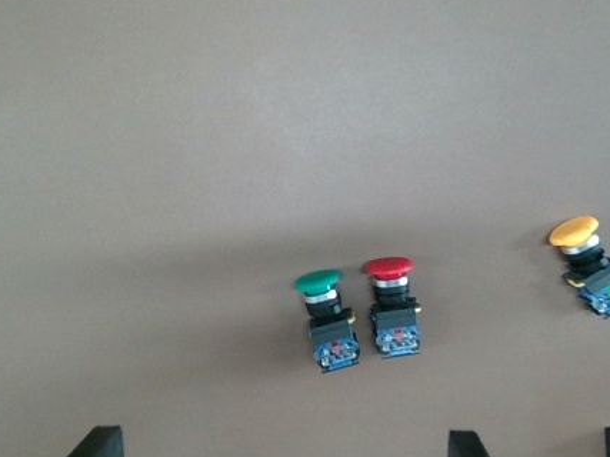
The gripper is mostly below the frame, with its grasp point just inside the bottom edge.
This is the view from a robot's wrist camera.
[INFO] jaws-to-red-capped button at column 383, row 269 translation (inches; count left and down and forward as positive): [-2.3, -0.2, 11.2]
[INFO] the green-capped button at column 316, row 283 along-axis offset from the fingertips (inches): 11.1
